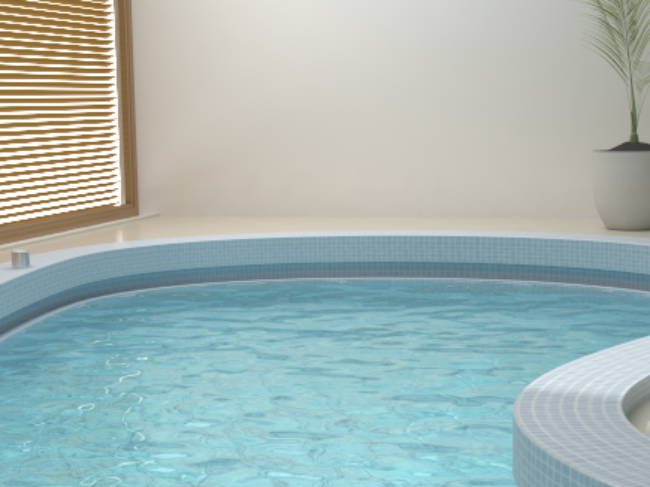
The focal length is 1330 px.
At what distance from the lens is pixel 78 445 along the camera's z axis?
17.3 feet

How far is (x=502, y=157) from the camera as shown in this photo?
483 inches

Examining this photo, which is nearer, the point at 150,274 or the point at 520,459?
the point at 520,459

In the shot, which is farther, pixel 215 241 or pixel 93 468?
pixel 215 241

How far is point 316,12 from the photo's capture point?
1261cm

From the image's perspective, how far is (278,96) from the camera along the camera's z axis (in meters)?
12.8

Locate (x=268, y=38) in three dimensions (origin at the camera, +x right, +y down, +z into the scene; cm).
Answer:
(-55, -196, 1277)

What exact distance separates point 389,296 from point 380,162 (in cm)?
352

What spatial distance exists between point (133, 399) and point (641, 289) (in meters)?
4.54

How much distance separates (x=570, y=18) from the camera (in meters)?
12.0

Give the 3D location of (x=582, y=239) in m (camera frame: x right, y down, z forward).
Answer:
(1.83, -0.02, 9.60)

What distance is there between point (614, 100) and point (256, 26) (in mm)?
3431

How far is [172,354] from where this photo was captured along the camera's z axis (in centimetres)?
720

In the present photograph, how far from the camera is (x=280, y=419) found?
5696mm

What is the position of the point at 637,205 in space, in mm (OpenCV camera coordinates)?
(2509, -302, 10834)

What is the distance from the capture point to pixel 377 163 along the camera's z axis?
12601 mm

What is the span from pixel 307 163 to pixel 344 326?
16.1ft

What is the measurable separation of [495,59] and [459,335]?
5082 millimetres

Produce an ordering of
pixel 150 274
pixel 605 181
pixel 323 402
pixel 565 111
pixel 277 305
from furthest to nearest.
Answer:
1. pixel 565 111
2. pixel 605 181
3. pixel 150 274
4. pixel 277 305
5. pixel 323 402

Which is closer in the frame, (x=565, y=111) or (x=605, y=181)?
(x=605, y=181)

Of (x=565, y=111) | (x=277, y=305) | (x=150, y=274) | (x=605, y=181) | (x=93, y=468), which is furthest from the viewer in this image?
(x=565, y=111)

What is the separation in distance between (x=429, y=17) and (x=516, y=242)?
3.24m

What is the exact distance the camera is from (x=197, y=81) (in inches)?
512
